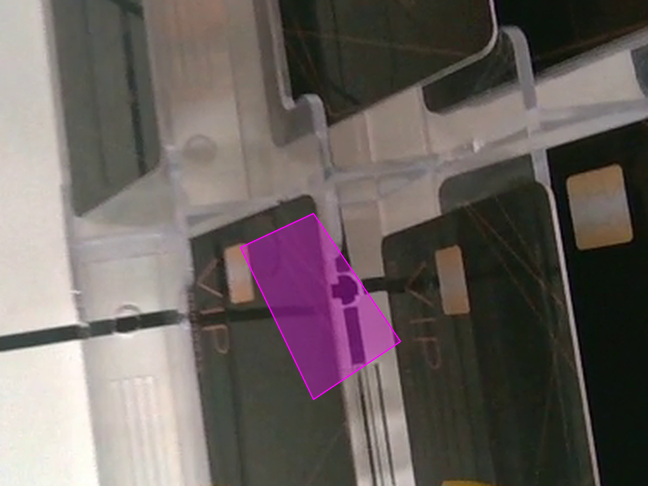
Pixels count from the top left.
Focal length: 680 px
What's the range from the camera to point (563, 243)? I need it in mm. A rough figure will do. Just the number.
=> 102
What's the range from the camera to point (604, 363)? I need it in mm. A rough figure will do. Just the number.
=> 98
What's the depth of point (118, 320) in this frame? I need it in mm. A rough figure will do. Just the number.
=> 173
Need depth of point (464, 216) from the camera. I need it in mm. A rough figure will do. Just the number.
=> 112
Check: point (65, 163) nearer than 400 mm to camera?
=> yes
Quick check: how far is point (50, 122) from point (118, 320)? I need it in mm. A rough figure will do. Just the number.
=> 55
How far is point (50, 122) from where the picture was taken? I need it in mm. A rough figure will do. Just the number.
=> 177
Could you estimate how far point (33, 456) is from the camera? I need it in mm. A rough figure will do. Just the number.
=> 166
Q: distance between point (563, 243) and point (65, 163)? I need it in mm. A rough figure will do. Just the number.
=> 127
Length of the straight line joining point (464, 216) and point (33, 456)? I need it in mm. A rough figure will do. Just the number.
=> 124
